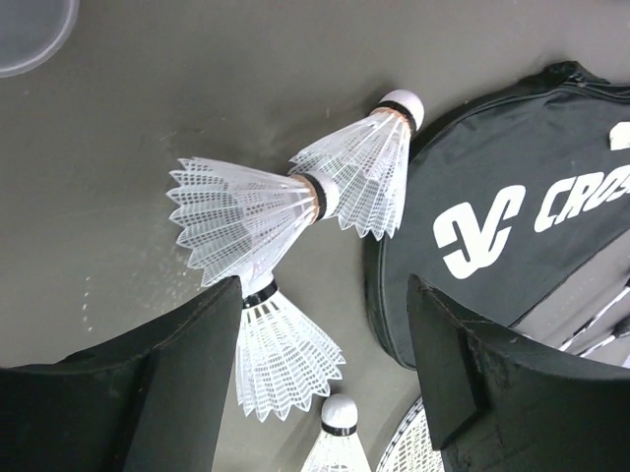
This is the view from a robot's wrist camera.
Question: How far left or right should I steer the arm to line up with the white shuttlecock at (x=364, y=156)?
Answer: right 1.9 centimeters

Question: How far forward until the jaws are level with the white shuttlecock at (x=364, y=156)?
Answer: ~6.3 centimeters

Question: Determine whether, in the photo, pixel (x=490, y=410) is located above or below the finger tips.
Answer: below

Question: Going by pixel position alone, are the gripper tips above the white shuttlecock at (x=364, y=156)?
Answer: no

